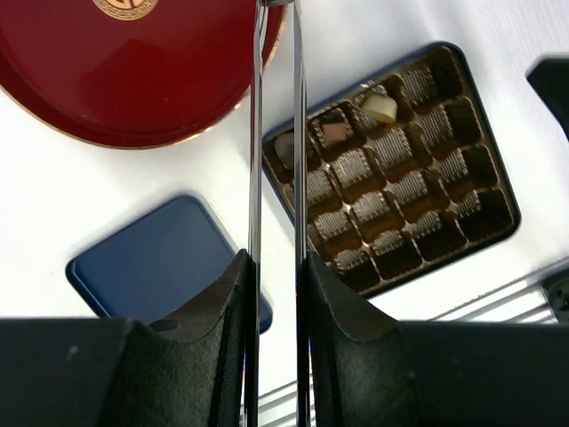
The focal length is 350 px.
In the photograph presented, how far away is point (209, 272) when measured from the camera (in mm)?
397

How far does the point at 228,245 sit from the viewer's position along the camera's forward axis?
38.5cm

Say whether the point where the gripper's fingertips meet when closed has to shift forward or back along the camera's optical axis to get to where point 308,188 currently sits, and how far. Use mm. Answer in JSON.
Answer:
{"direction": "forward", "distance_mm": 206}

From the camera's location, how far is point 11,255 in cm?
40.3

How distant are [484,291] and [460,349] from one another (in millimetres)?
422

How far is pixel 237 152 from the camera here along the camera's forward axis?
1.160ft

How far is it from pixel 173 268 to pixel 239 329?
32.3 cm

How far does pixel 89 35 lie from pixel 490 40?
1.208 ft

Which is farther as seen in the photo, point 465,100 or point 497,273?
point 497,273

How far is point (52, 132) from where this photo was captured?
1.168ft

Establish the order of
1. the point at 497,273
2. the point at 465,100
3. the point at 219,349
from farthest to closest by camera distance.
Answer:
the point at 497,273 > the point at 465,100 > the point at 219,349

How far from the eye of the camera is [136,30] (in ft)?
1.048

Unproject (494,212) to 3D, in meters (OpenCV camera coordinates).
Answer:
(0.201, -0.003, 0.333)

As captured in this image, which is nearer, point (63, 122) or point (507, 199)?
point (507, 199)

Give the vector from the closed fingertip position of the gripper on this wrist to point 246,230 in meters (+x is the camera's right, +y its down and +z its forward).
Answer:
(-0.038, -0.002, 0.230)

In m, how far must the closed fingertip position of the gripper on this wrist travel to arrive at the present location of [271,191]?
0.220

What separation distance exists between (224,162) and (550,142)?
322 mm

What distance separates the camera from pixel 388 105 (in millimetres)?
303

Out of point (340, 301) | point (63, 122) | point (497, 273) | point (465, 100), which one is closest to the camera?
point (340, 301)

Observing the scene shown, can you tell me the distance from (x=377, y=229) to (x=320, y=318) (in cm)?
26.1

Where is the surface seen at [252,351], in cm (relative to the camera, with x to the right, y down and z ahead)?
(-1.1, 4.8, 12.3)

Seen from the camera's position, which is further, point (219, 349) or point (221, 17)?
point (221, 17)

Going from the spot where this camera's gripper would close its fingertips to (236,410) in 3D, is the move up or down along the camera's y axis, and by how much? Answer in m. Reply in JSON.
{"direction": "down", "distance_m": 0.033}

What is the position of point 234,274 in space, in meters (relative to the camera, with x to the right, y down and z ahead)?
(-0.016, 0.019, 0.111)

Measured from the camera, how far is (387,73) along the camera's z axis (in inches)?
10.78

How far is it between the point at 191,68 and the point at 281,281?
0.240 metres

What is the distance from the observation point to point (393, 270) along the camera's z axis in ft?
1.120
